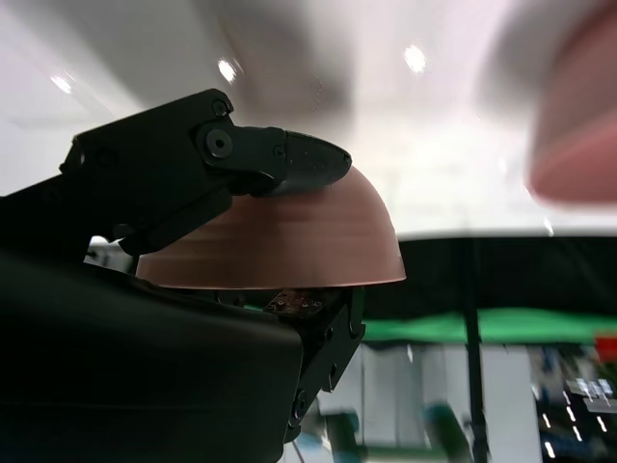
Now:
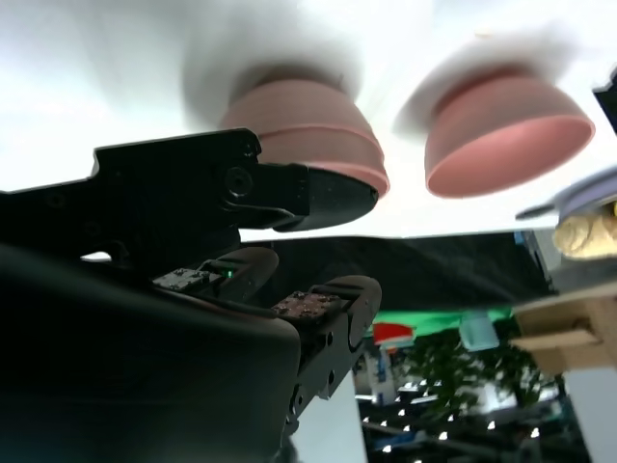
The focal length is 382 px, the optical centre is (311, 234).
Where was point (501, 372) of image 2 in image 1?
out of view
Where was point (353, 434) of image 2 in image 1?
[524, 438]
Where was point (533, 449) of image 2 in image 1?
out of view
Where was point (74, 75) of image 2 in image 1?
[366, 48]
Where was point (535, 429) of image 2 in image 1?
out of view
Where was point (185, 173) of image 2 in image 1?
on the gripper
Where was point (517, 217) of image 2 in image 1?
out of view
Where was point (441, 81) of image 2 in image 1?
out of view
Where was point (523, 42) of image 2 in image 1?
out of view
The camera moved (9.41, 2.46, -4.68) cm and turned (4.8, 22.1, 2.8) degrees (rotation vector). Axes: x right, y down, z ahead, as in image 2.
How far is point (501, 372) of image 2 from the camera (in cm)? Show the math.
In image 1: out of view, so can't triangulate
Depth ≈ 302.7 cm
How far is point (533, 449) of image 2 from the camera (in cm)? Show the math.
In image 1: out of view, so can't triangulate
Depth ≈ 408.6 cm
